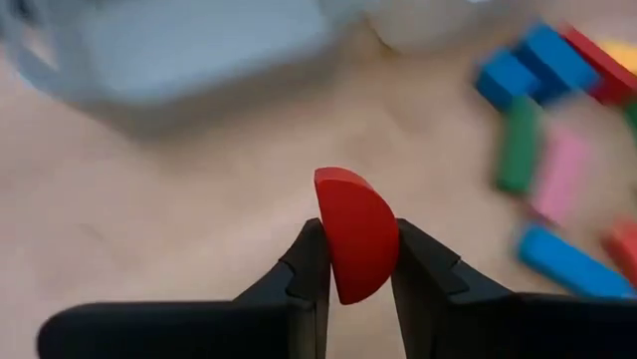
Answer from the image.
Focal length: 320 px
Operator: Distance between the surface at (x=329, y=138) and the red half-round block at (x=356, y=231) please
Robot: I'd say 15.7 centimetres.
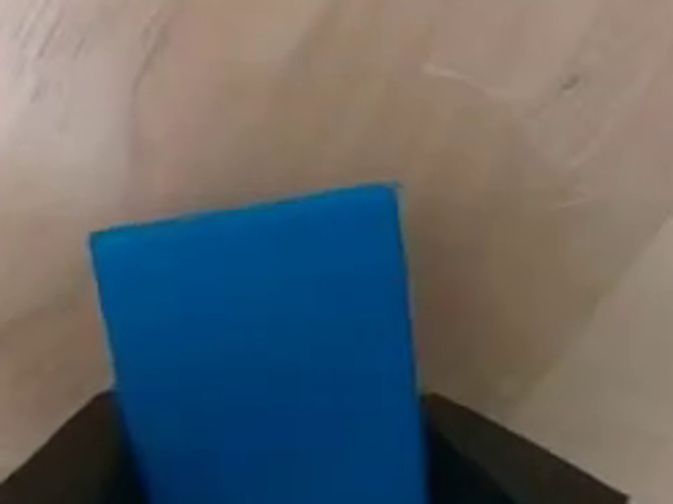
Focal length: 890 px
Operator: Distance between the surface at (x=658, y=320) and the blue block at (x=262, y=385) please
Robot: I'd say 4.9 centimetres.
